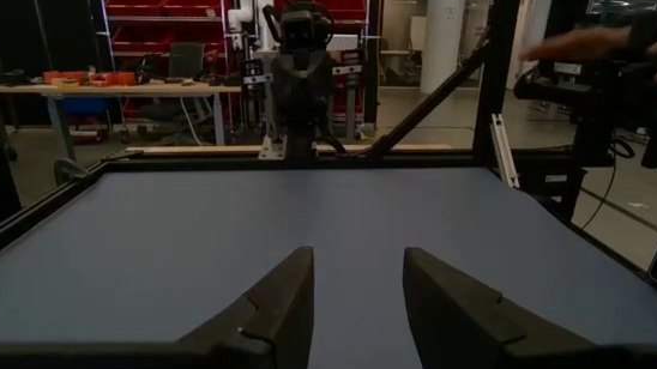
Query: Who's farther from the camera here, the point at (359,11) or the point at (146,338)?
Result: point at (359,11)
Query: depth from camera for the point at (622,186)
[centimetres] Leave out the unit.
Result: 296.2
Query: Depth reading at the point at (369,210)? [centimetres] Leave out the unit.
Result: 57.7
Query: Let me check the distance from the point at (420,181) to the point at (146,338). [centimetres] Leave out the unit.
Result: 51.2
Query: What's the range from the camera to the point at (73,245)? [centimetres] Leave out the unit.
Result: 47.4
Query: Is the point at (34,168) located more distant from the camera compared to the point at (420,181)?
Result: Yes.
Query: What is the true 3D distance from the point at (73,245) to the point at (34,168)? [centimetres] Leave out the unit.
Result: 368.2
